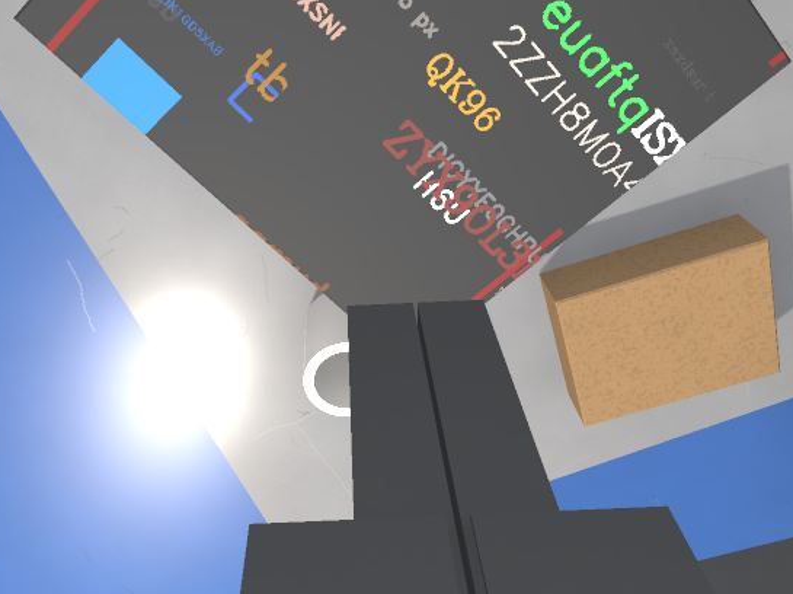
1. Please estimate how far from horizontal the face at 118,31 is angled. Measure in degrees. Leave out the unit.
0
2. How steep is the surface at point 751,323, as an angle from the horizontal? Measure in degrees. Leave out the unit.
0
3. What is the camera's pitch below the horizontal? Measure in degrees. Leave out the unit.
59
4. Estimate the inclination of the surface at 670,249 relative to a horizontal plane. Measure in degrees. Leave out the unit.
90
